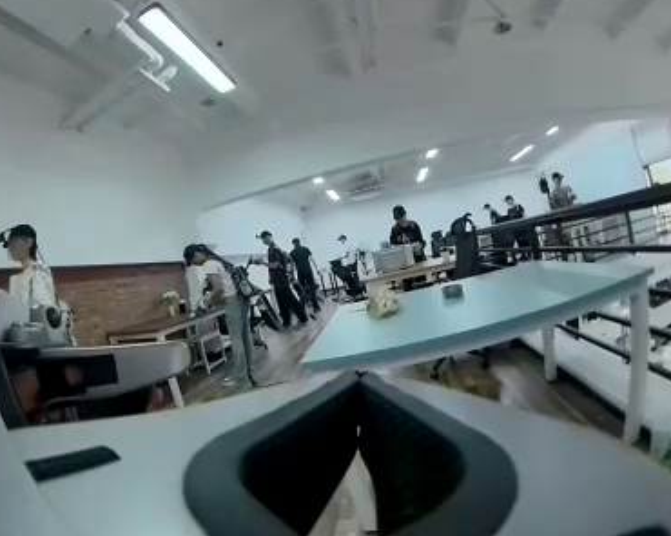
**Question:** Are the camera and the spot at (135,301) separated by more than 1.6m?
A: Yes B: No
**Answer:** A: Yes

**Question:** What depth would a depth sensor at the camera report for the spot at (463,100)?
A: 2.89m B: 5.78m
**Answer:** A: 2.89m

**Question:** Is the gap between the camera and the spot at (236,388) smaller than 4m?
A: Yes B: No
**Answer:** A: Yes

**Question:** Please give distance of the spot at (222,296) from the spot at (283,71).
A: 1.49m B: 2.74m
**Answer:** B: 2.74m

**Question:** Figure out whether the spot at (374,207) or the spot at (222,296) is nearer the camera.
A: the spot at (222,296) B: the spot at (374,207)
**Answer:** A: the spot at (222,296)

**Question:** Estimate the distance between the camera and the spot at (283,71).
A: 2.88m B: 5.04m
**Answer:** A: 2.88m

**Question:** Depth reading at the spot at (116,203)?
A: 2.58m B: 25.69m C: 11.94m D: 5.55m
**Answer:** A: 2.58m

**Question:** How far is the spot at (374,207) away from the spot at (463,100)?
A: 4.33m B: 2.81m
**Answer:** B: 2.81m

